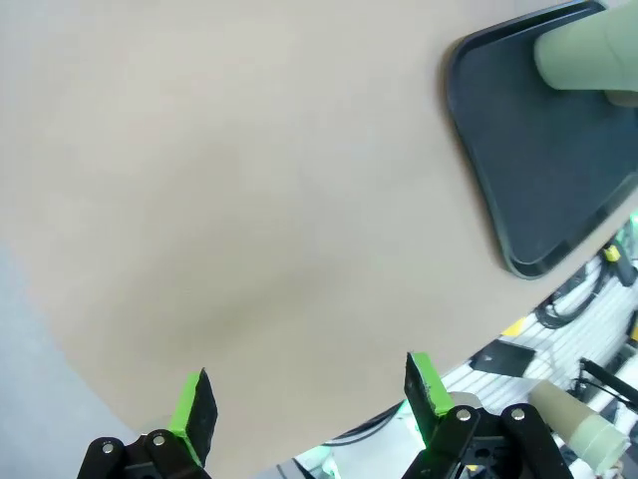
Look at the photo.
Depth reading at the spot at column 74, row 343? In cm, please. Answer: Roughly 26.6 cm.
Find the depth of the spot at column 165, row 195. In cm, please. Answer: Roughly 25.7 cm.
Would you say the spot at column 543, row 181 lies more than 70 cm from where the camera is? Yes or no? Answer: No.
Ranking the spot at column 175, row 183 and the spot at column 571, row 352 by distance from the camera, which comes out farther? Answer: The spot at column 571, row 352.
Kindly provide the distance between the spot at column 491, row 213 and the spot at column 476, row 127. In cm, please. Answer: Roughly 8.2 cm.
